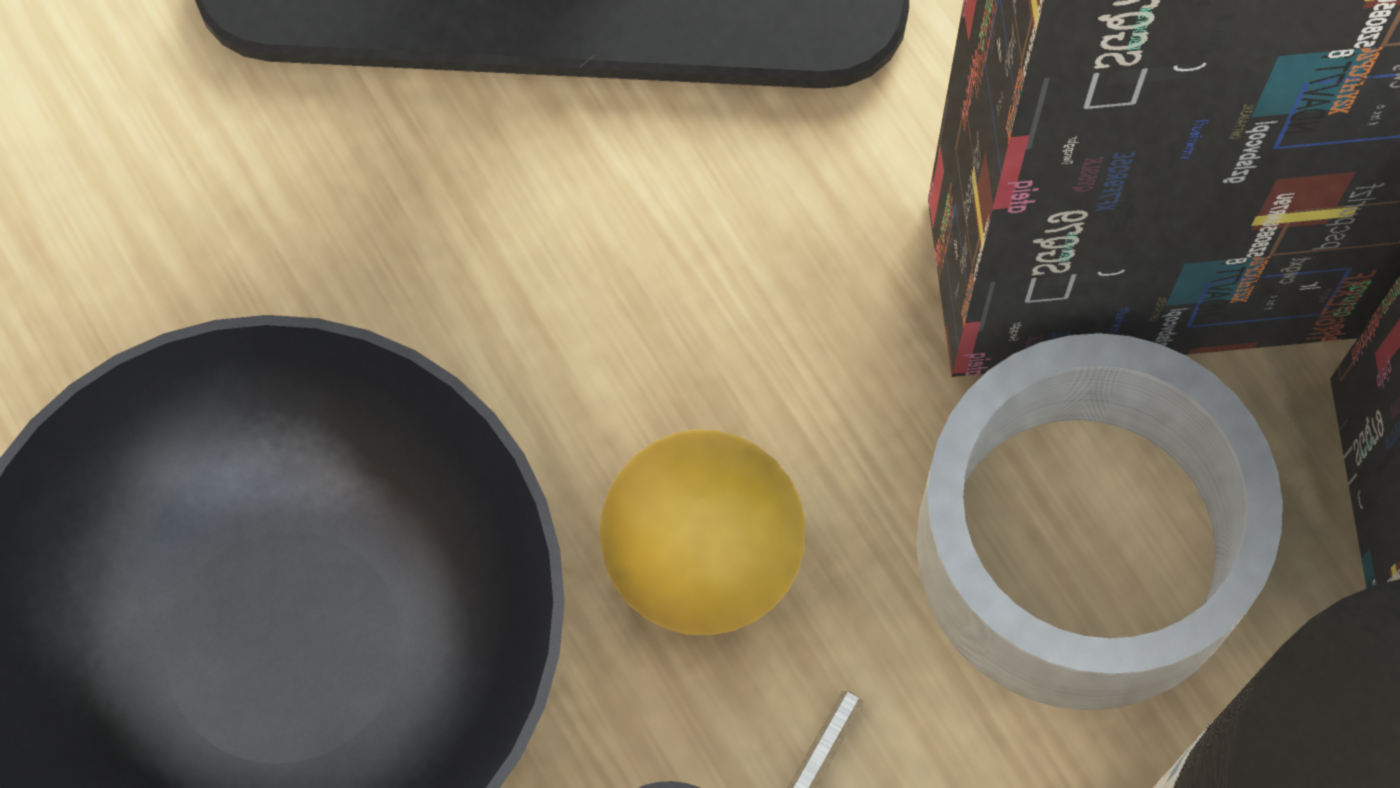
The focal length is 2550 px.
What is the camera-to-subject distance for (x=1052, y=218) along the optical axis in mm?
633

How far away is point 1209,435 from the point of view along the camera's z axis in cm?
69.9

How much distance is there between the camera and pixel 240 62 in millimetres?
781

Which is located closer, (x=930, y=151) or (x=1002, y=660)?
(x=1002, y=660)

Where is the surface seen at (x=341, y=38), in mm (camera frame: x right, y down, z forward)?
(-109, -108, 772)

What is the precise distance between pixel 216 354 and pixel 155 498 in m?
0.048

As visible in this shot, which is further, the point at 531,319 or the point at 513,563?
the point at 531,319

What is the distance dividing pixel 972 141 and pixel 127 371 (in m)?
0.240

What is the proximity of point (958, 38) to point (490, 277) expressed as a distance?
173 millimetres

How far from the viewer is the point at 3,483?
0.689m

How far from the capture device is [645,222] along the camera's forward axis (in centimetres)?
76.2

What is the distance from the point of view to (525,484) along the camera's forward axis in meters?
0.685

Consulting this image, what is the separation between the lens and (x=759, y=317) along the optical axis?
752 millimetres

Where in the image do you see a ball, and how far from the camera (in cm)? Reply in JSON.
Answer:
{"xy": [702, 532], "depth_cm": 67.3}

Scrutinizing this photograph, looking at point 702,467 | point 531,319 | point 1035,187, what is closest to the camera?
point 1035,187

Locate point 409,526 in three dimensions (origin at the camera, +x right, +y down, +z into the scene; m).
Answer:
(-0.083, 0.038, 0.725)

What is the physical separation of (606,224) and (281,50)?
0.371ft

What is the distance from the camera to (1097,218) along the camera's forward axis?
0.636 meters
